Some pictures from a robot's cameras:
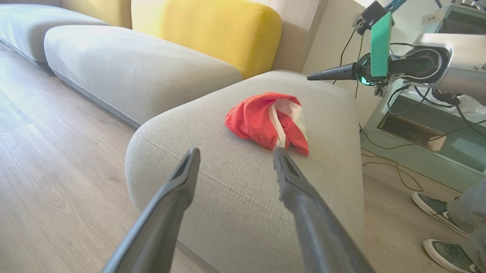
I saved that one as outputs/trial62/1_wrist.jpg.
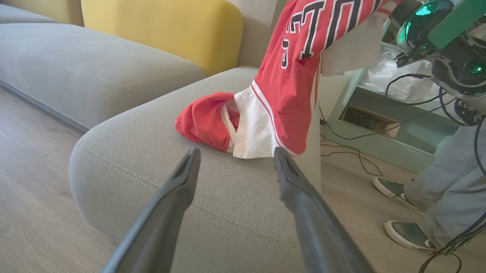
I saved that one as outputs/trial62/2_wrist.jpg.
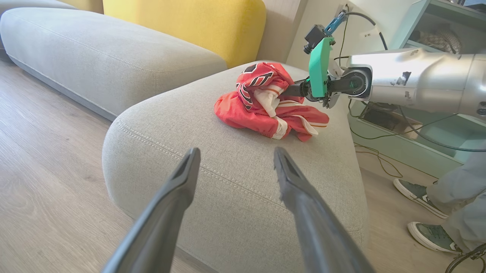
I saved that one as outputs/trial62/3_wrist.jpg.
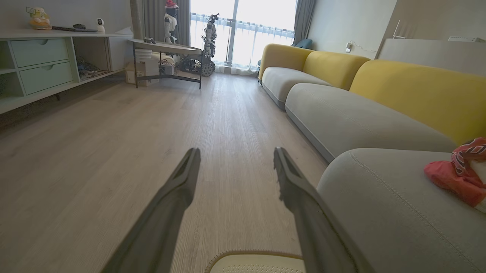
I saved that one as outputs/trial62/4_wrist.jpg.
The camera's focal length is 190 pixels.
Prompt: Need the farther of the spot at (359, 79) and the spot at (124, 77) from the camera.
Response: spot at (124, 77)

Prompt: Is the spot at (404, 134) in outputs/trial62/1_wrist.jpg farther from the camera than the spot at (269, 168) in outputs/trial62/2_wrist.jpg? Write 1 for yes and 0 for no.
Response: 1

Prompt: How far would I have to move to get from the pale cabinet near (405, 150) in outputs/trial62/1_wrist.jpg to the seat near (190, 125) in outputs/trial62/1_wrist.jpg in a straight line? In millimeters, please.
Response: 1388

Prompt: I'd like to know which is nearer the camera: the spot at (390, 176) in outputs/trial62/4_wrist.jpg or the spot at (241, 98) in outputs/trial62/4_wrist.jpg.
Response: spot at (390, 176) in outputs/trial62/4_wrist.jpg

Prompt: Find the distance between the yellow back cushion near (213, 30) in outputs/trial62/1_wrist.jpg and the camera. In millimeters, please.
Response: 1115

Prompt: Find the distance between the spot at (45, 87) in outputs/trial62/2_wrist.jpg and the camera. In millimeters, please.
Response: 723

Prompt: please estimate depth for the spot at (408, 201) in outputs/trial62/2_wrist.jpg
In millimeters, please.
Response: 914

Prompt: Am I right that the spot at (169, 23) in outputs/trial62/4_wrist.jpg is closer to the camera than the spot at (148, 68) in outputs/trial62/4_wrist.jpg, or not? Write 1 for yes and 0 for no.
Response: 0

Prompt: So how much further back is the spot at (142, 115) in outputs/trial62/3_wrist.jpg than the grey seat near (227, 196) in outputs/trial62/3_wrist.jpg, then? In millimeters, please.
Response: 80

